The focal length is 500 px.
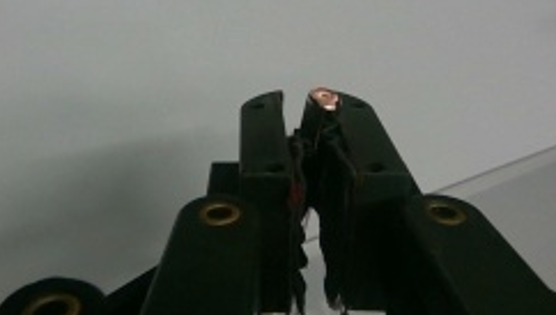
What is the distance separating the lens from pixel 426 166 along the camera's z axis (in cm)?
18.4

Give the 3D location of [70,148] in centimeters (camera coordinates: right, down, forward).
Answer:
(-5.6, -0.3, 13.2)

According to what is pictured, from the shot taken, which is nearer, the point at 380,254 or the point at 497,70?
the point at 380,254

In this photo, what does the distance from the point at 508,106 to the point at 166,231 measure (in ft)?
0.549

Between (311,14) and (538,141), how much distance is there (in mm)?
113

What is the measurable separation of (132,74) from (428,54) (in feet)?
0.438

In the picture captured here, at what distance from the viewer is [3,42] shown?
13.9cm

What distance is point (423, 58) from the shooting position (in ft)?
0.718

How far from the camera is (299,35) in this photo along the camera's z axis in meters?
0.194

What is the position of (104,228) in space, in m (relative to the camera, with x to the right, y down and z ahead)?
(-0.044, 0.018, 0.126)

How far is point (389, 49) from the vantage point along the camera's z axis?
21.2cm

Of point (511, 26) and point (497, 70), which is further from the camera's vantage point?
point (511, 26)

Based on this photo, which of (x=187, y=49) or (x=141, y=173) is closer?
(x=141, y=173)

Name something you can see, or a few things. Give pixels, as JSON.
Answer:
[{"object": "copper-tipped post", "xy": [325, 95]}]

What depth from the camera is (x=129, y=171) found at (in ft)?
0.447

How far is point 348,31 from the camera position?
0.680 feet

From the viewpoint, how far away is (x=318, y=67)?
0.188 metres

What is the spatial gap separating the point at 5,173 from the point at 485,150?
17.2 centimetres
